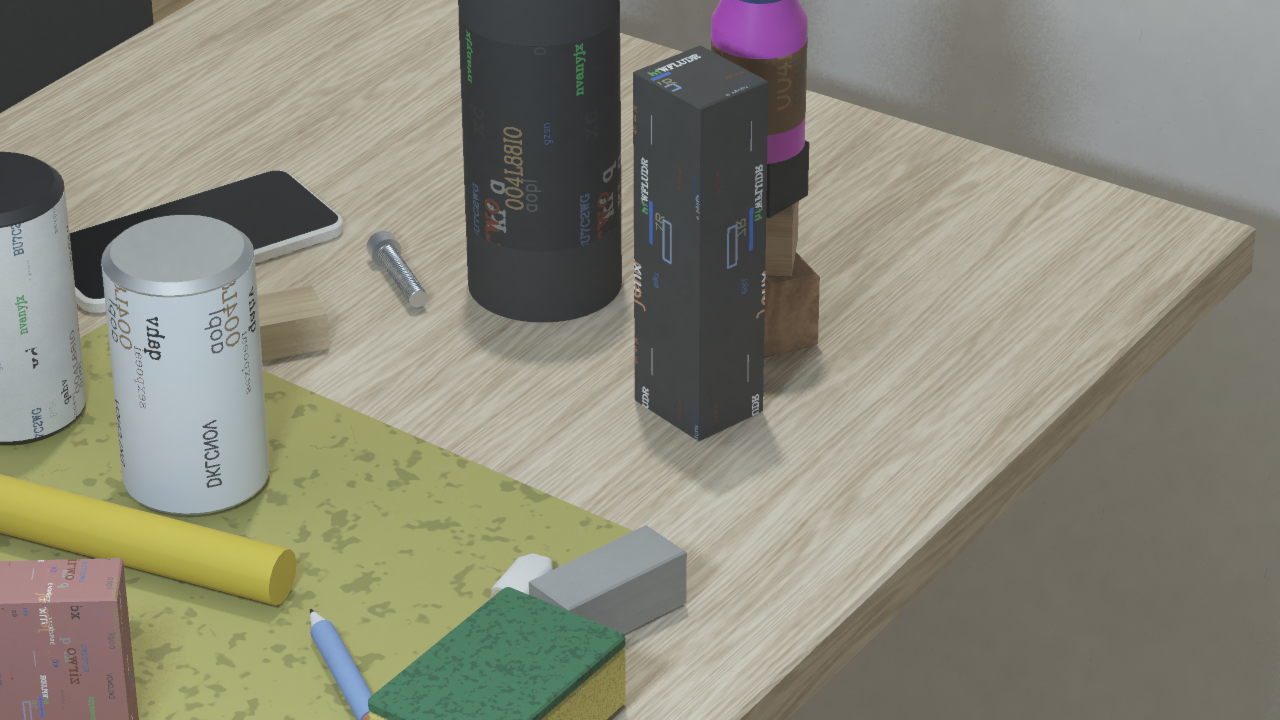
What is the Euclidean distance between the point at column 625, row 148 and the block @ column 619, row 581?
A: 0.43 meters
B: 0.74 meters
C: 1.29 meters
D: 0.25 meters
A

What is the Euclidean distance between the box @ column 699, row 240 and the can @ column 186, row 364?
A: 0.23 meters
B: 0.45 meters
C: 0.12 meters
A

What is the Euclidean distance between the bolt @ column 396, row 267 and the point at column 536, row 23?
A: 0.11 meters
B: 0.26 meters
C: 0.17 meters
C

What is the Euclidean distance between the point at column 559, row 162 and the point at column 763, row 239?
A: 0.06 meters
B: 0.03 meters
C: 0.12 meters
C

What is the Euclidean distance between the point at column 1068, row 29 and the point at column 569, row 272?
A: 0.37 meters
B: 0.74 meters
A

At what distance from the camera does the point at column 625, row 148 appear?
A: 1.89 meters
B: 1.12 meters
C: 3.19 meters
A

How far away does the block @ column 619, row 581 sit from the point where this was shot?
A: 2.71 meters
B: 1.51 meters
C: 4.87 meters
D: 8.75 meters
B

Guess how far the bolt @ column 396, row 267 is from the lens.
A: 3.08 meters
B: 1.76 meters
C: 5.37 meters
B

